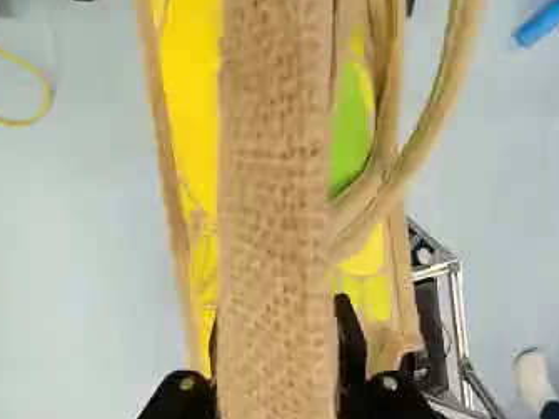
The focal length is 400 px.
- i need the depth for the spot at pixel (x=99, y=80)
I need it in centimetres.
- Around 117 centimetres.
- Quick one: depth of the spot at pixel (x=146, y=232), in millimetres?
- 1325 millimetres, roughly.
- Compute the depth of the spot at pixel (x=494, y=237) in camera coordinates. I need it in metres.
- The camera is 1.40 metres from the spot at pixel (x=494, y=237).
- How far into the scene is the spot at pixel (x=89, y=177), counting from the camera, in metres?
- I'd estimate 1.26 metres.
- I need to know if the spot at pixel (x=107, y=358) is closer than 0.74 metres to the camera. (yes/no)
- No
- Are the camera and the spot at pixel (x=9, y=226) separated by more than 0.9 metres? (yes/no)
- Yes
